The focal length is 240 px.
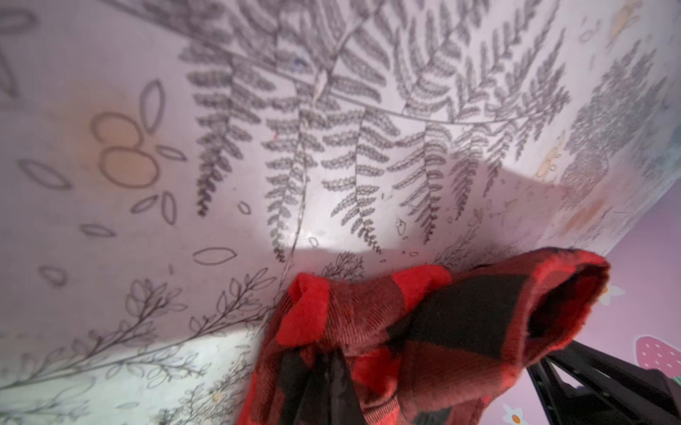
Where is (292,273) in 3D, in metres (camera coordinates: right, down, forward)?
(-0.013, 0.017, 0.081)

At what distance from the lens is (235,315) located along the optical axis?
0.078m

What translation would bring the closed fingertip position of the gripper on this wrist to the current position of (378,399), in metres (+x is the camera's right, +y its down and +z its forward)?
(0.022, 0.022, 0.010)

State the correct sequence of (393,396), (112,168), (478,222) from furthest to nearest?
(478,222)
(393,396)
(112,168)

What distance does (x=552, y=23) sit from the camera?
78mm

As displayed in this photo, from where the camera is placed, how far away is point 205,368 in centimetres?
8.5

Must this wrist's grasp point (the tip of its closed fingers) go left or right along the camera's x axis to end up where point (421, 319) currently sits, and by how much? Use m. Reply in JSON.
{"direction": "right", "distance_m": 0.039}

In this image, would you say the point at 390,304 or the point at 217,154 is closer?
the point at 217,154

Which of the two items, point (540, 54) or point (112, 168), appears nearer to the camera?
point (112, 168)

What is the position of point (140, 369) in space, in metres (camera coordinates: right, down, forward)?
(-0.057, 0.042, 0.071)

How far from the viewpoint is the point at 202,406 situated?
9.5cm

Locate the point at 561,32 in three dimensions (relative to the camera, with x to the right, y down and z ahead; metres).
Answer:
(0.079, -0.061, 0.082)

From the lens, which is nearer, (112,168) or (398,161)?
(112,168)

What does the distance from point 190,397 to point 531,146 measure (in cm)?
17.7

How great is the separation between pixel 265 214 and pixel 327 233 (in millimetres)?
23

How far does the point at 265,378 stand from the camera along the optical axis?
0.276ft

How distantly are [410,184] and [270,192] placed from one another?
5.1 centimetres

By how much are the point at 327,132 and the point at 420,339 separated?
0.083m

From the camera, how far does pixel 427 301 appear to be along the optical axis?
0.104 metres

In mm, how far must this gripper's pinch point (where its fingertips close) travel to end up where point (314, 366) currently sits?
16

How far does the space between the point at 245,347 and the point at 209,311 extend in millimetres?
25

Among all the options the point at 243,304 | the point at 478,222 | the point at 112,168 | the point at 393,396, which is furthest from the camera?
the point at 478,222

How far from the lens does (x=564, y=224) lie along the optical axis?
210 millimetres

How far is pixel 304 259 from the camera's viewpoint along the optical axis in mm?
80

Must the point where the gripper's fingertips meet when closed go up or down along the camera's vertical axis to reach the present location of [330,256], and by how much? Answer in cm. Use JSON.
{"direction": "up", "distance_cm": 3.9}

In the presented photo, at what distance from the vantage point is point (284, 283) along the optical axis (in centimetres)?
8.1
